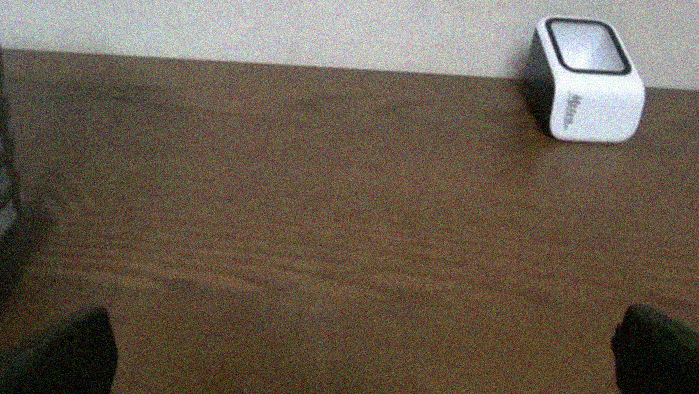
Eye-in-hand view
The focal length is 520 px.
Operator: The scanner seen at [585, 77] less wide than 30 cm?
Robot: Yep.
